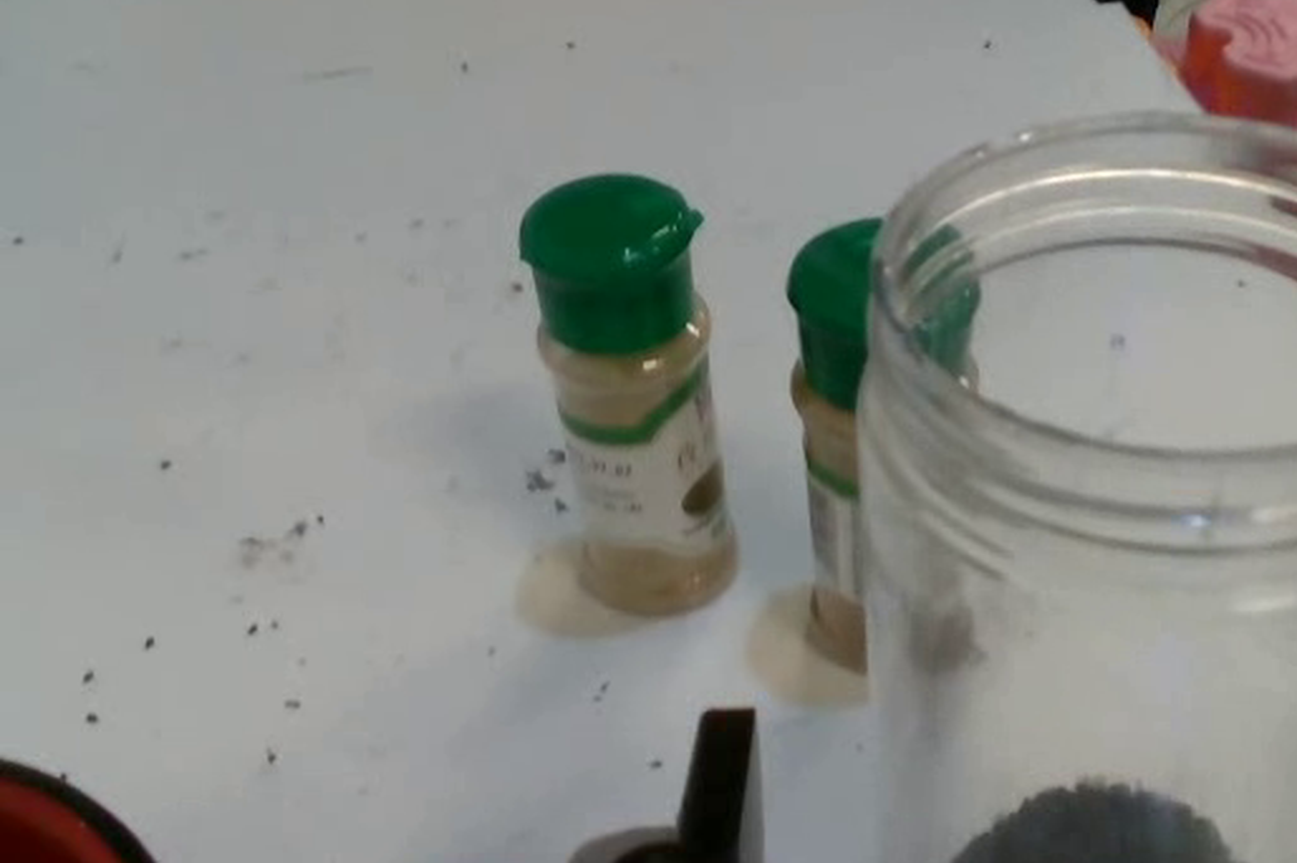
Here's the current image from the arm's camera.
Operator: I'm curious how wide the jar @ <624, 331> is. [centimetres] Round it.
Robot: 3 cm
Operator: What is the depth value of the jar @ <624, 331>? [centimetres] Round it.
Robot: 32 cm
